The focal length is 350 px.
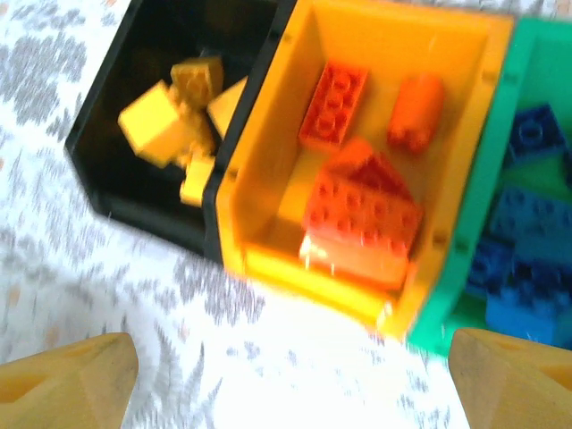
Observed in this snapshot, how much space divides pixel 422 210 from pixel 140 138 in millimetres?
184

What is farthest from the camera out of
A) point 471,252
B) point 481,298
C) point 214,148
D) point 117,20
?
point 117,20

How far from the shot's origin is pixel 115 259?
29.4 cm

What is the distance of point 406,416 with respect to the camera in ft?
0.727

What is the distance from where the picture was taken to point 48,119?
344 millimetres

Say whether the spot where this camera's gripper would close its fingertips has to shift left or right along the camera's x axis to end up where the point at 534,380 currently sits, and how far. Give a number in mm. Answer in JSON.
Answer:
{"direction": "right", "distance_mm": 44}

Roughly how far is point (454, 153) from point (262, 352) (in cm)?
18.3

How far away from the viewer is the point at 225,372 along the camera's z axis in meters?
0.254

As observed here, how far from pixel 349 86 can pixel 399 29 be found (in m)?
0.054

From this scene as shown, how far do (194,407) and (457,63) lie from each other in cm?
29.1

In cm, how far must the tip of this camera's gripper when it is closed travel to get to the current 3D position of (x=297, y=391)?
17.1

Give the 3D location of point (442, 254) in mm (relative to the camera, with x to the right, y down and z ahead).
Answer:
(72, 19, 163)

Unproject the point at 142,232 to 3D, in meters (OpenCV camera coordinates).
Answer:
(-0.108, 0.014, 0.258)

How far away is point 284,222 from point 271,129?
0.255ft

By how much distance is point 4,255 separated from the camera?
1.062ft

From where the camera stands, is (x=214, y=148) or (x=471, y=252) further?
(x=214, y=148)

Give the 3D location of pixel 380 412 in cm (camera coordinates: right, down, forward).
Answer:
(6.0, 12.9, 22.6)

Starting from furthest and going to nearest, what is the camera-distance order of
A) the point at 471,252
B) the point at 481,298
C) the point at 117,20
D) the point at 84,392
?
the point at 117,20, the point at 481,298, the point at 471,252, the point at 84,392

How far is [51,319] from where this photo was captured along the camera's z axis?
298mm

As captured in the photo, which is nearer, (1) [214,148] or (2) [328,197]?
(2) [328,197]

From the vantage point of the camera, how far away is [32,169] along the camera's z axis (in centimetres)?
33.6

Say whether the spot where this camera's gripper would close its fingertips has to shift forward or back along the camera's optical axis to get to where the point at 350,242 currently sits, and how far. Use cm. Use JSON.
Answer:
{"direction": "forward", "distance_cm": 10.6}

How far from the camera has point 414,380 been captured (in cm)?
22.5

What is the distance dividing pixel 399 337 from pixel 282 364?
8.9 cm

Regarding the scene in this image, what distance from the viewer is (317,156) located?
0.872 feet

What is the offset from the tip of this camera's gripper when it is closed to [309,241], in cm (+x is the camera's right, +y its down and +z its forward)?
(1.1, -2.0, 11.1)
